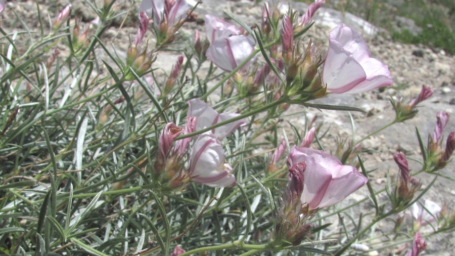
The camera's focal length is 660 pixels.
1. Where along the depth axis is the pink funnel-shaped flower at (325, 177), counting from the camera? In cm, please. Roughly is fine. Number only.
20
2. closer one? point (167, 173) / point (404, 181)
point (167, 173)
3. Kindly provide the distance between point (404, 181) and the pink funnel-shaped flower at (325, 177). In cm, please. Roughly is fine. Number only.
9
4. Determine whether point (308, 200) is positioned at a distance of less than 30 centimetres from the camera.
Yep
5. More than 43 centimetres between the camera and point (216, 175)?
Nope
